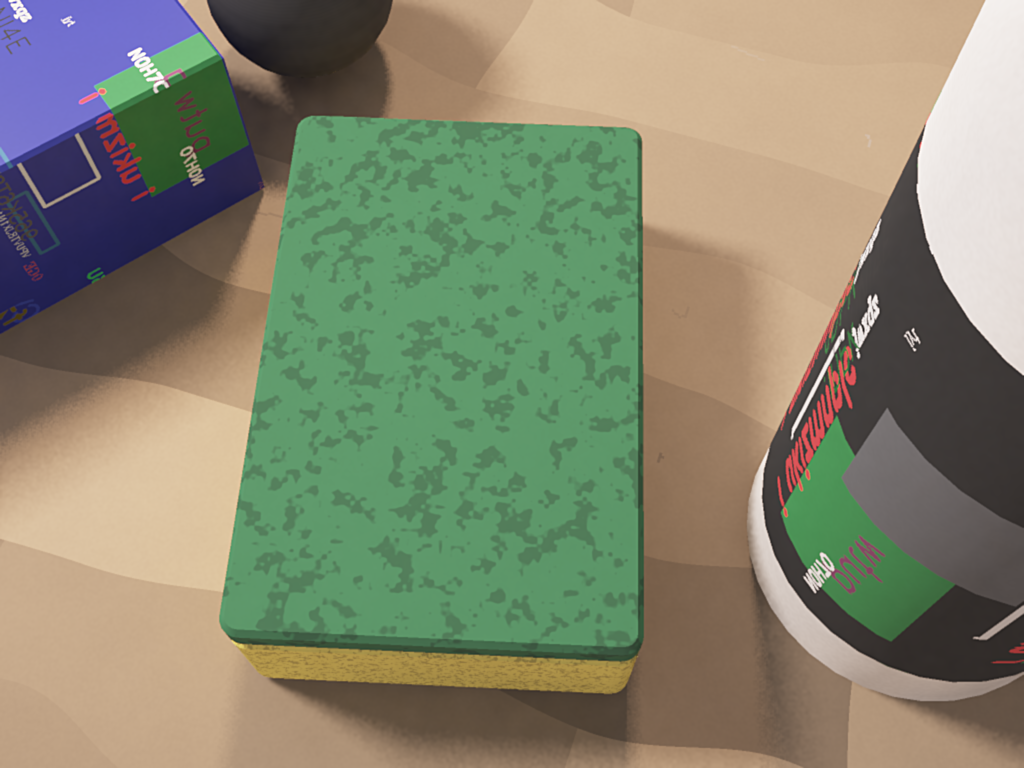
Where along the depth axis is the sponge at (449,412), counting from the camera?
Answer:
0.194 m
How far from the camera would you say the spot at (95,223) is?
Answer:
0.226 m
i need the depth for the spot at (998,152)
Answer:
0.106 m
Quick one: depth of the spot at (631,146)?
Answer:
0.218 m
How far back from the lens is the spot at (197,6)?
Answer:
0.273 m
